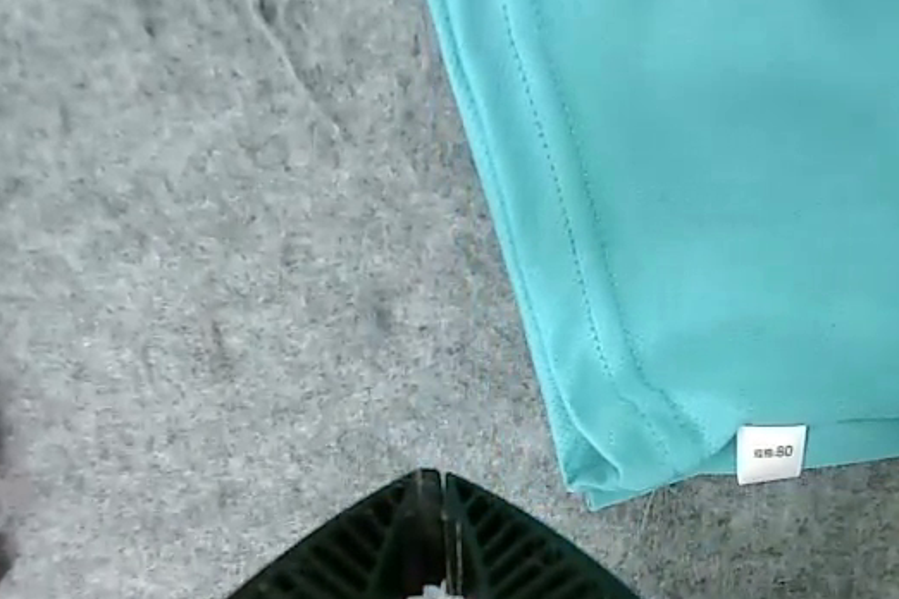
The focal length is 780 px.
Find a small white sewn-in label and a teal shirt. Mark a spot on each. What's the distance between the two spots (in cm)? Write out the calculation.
Small white sewn-in label: pixel (768, 451), depth: about 19.1 cm
Teal shirt: pixel (760, 172), depth: about 17.8 cm
Difference across the image: about 6.5 cm
Depth difference = 19.1 - 17.8 = 1.3 cm
Distance = sqrt(difference across the image^2 + depth difference^2) = sqrt(6.5^2 + 1.3^2) = 6.6 cm
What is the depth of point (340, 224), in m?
0.183
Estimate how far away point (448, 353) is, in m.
0.192
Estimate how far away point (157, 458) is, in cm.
20.1
